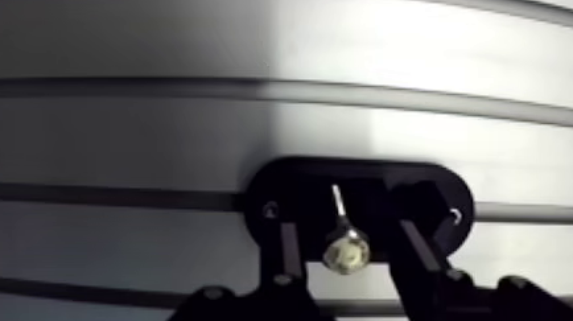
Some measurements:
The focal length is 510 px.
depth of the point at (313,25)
8.3 in

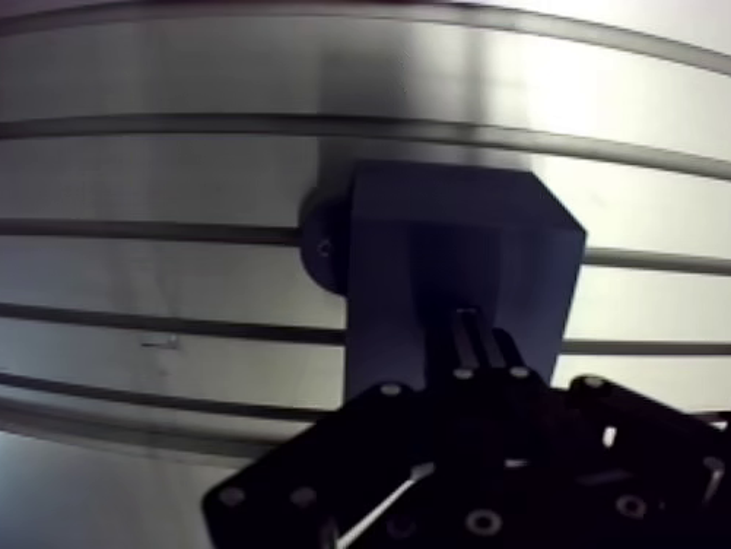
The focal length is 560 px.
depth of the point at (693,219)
9.2 in

